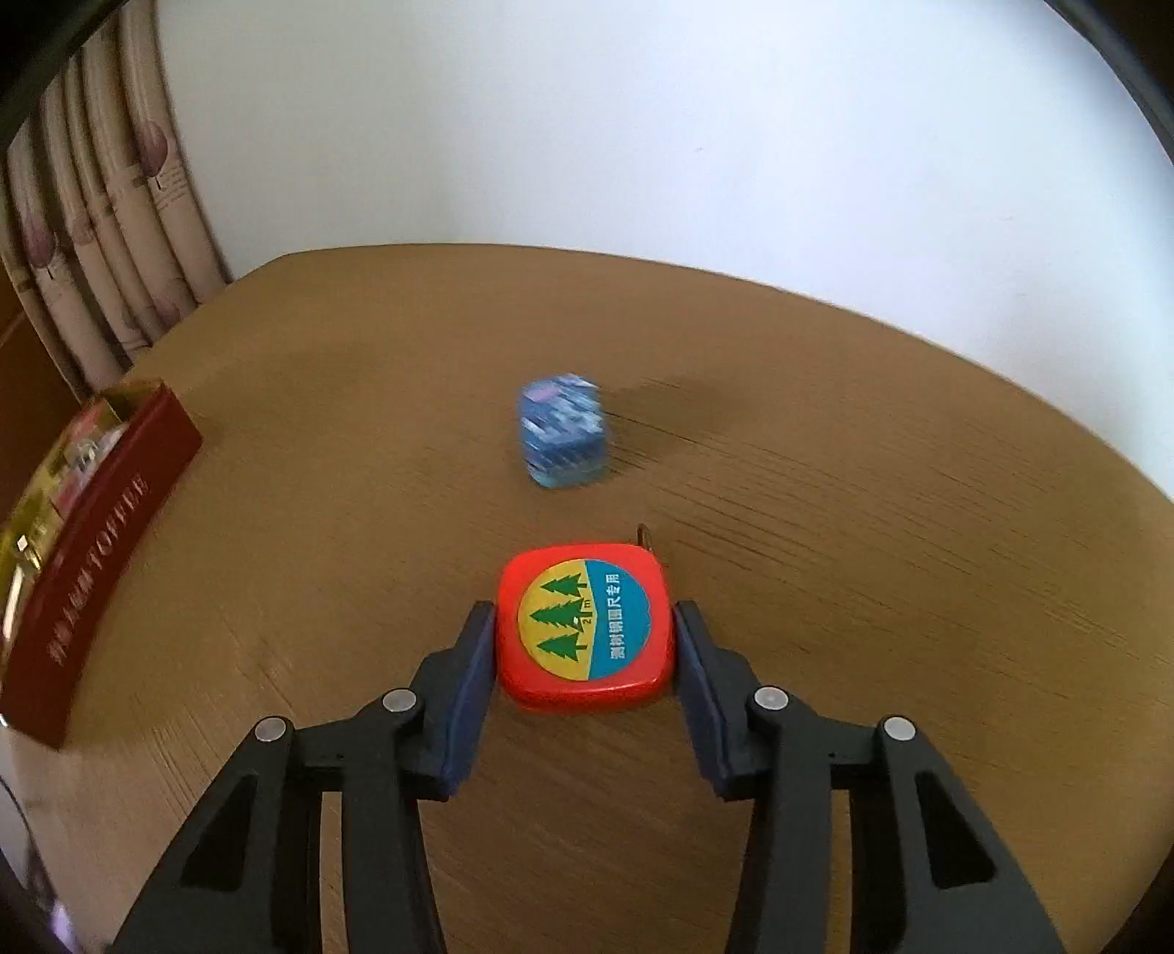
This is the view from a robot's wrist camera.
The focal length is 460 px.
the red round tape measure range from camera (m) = 0.11
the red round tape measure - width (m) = 0.04
